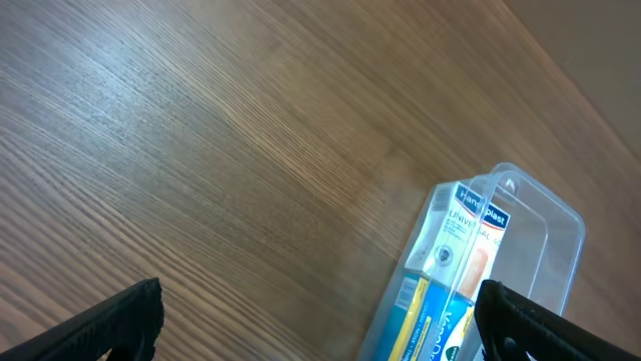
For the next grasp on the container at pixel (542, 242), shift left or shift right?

Right

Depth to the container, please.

11.7 in

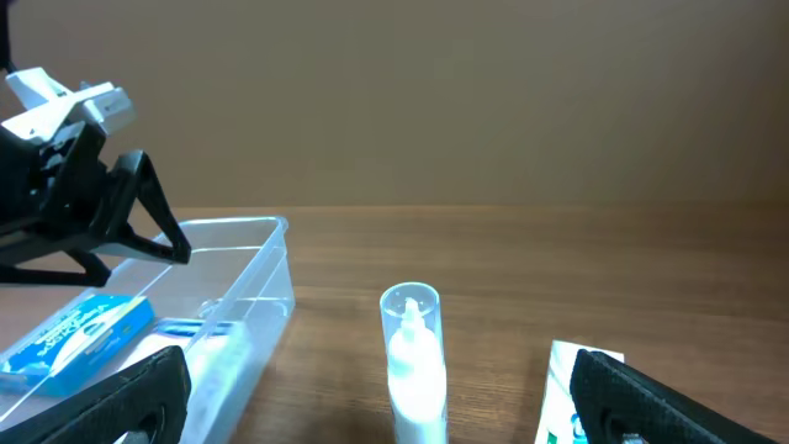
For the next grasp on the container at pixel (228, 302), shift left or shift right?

Left

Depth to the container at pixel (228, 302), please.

11.0 in

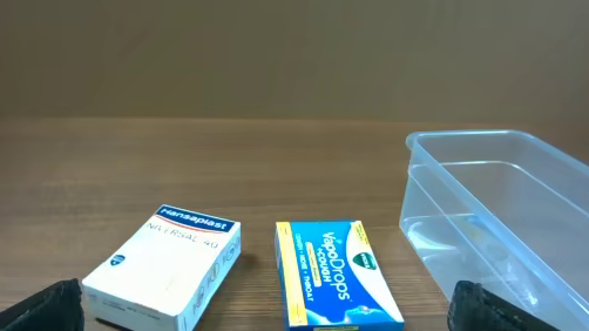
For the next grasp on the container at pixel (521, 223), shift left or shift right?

Right

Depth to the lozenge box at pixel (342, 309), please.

10.6 in

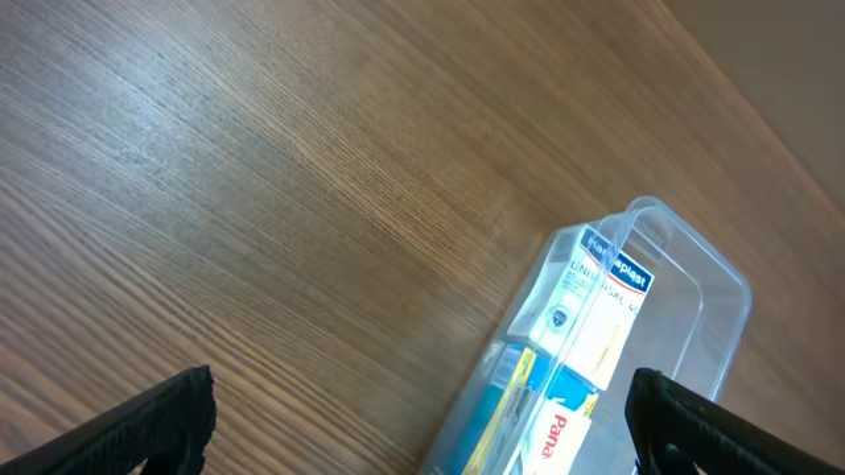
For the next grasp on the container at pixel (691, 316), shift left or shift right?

Right

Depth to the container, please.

13.9 in

